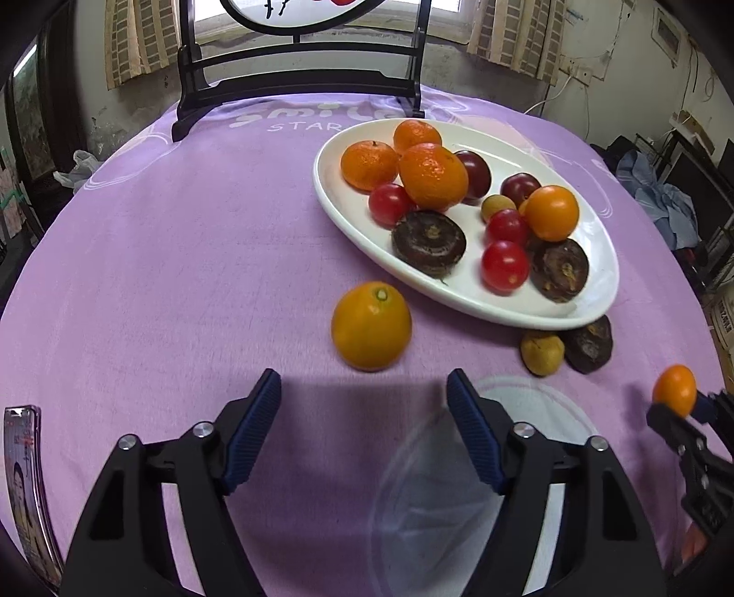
**What's the camera's distance to the point at (321, 138)? Roughly is fine. Write numbers in words.**
twenty-six centimetres

**What distance separates the point at (196, 366) from the camera? Roughly is fine. Write numbers in words.**
thirteen centimetres

**How far from the camera would you say the point at (185, 189) is? Roughly is fine. Write numbers in words.**
twenty-one centimetres

**In three-dimensional space, how far apart are the point at (464, 366) and the point at (326, 413)? Roughly is fine. Write numbers in words.**
seven centimetres

**closest to cam between the point at (532, 94) and the point at (326, 413)?**
the point at (326, 413)

**Please identify which of the point at (464, 366) and the point at (208, 463) is nearest the camera.**
the point at (208, 463)

